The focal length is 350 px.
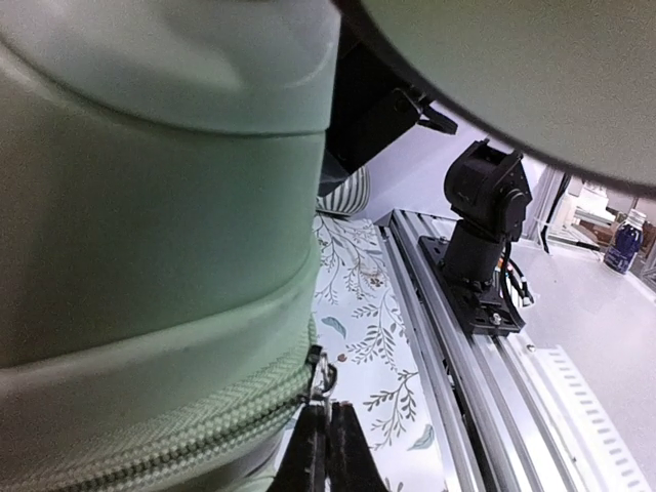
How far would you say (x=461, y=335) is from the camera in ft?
0.98

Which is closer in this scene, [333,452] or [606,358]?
[333,452]

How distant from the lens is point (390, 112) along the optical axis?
16.3 centimetres

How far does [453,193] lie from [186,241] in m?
0.33

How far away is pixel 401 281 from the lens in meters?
0.38

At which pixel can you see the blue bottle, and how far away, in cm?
[622, 238], 54.4 cm

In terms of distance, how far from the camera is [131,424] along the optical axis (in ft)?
0.21

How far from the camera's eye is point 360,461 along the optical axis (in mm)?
64

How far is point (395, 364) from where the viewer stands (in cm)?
25.4

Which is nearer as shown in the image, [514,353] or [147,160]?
[147,160]

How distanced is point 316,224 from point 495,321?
0.26 m

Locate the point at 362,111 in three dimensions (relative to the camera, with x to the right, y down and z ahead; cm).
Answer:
(1.9, -6.6, 16.8)

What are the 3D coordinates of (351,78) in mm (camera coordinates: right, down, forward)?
(13, -81, 161)

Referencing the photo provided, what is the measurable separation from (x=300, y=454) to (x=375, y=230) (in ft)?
1.49

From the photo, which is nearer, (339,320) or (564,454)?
(564,454)

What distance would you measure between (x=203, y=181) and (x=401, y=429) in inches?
7.83

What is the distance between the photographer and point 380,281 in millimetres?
367

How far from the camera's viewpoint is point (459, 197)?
1.123 ft
